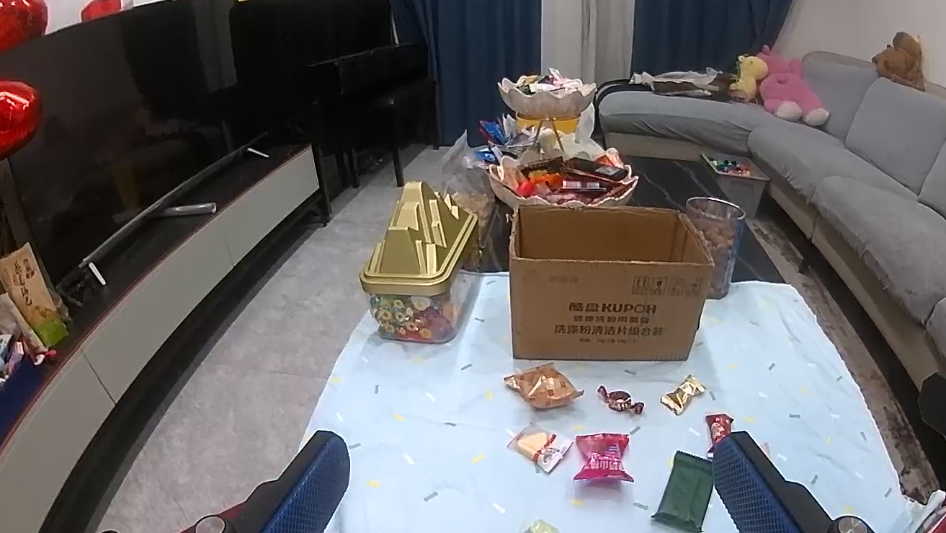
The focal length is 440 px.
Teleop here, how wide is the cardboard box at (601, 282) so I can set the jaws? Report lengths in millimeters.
229 millimeters

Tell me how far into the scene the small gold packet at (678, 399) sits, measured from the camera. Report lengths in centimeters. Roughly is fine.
50 centimeters

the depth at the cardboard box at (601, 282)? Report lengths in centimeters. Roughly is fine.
49 centimeters

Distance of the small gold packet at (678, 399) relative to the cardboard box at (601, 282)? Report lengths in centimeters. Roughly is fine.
17 centimeters

